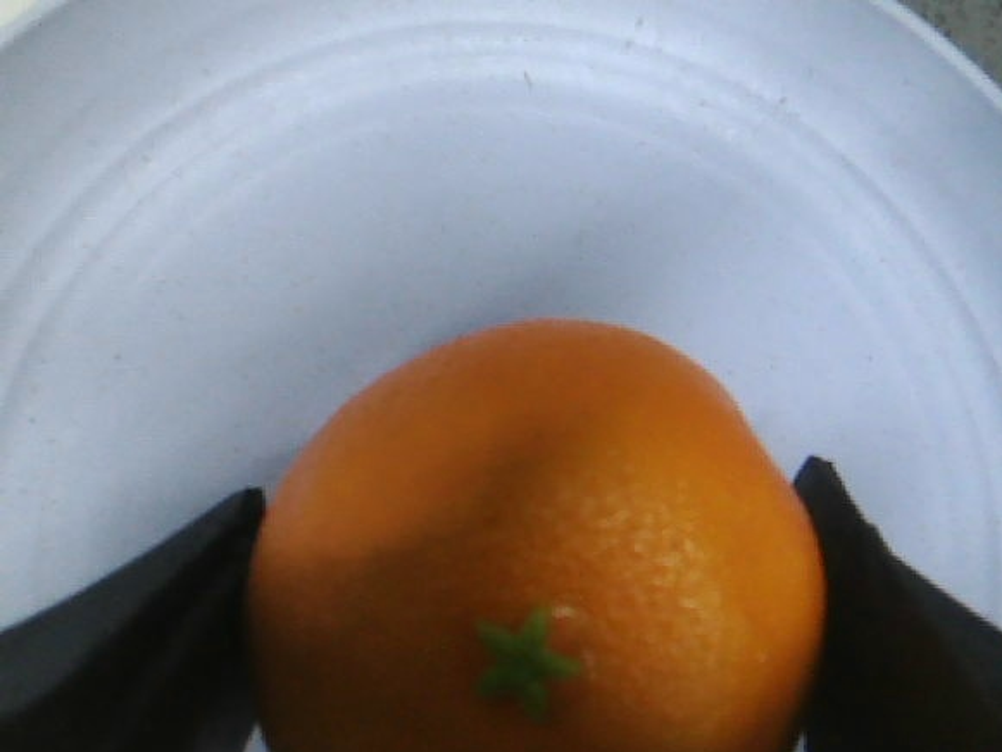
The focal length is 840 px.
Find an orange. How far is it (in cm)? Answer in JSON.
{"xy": [538, 578], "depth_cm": 8.1}
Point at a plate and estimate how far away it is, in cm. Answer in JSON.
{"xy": [266, 197], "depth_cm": 16.2}
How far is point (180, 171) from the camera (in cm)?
15.7
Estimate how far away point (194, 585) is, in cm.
8.9
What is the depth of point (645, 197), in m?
0.17
